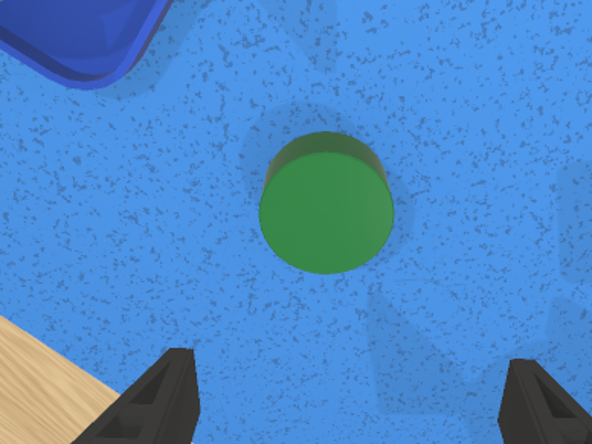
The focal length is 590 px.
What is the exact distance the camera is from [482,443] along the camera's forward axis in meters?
0.25

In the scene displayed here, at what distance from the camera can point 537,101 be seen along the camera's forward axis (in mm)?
186

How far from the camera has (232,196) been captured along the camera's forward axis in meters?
0.20

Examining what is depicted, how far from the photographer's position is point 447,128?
0.19 meters

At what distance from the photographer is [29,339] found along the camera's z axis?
23.7 cm

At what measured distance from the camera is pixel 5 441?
262 millimetres

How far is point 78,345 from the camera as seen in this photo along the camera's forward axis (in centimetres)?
23.6

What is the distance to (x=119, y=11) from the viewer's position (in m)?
0.18
